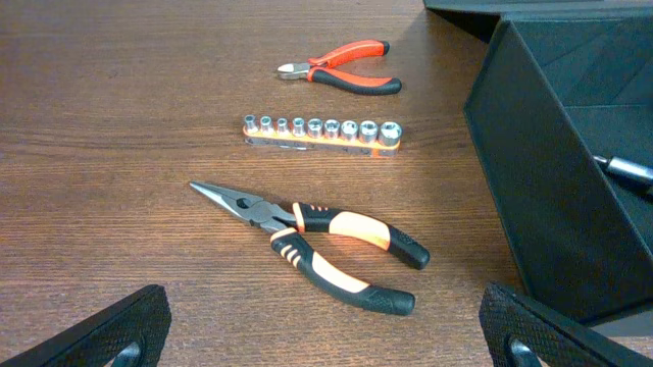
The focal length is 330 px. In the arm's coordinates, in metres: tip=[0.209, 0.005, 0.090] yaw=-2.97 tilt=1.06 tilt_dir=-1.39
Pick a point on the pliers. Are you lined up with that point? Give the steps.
Pliers: pixel (311, 218)
Where the gripper would land, going straight down: (328, 353)
Offset right in the image ~ -0.010 m
Offset up in the image ~ 0.076 m
Image right, in the arm's axes = (cos(yaw), sin(yaw)) = (cos(-2.97), sin(-2.97)) = (-0.985, -0.171)
Image up, in the arm's axes = (-sin(yaw), cos(yaw)) = (0.171, -0.985)
Move = offset right * image right + offset up * image up = -0.010 * (-0.985, -0.171) + 0.076 * (0.171, -0.985) = (0.023, -0.073) m
New position = tip + move = (0.209, 0.005) + (0.023, -0.073) = (0.232, -0.068) m
Distance to move = sqrt(0.023**2 + (-0.073)**2) = 0.077 m
Lined up (within 0.02 m)? 0.077 >= 0.02, so no
